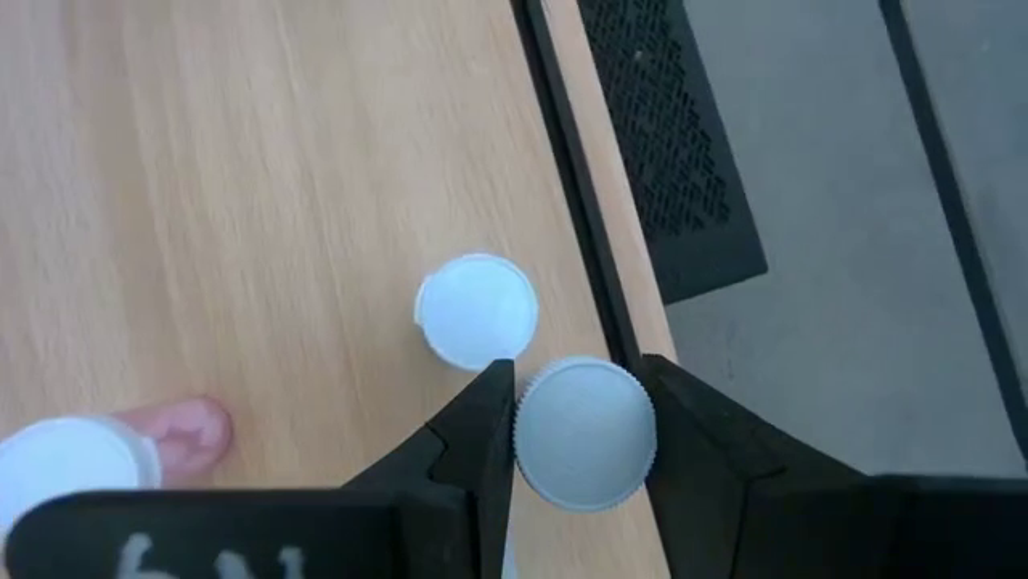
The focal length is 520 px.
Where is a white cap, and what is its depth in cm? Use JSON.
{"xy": [476, 304], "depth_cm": 11.3}
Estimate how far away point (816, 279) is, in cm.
122.6
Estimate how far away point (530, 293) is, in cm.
11.6
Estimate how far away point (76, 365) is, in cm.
14.8
